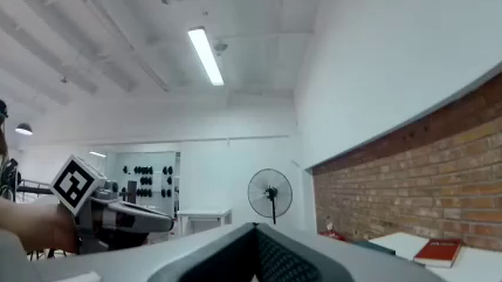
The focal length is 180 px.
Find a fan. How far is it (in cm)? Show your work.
Location: (270, 193)
Opposite edges: (258, 213), (281, 173)
Size in the image = sqrt((281 - 258)**2 + (213 - 173)**2) = 46 px
Physical size ~ 76.8 cm
Distance from the camera = focal length * physical size / size in the image = 180 * 76.8 / 46 = 300.5 cm
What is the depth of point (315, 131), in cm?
245.9
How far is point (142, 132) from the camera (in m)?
3.754
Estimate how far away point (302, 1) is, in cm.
176.2
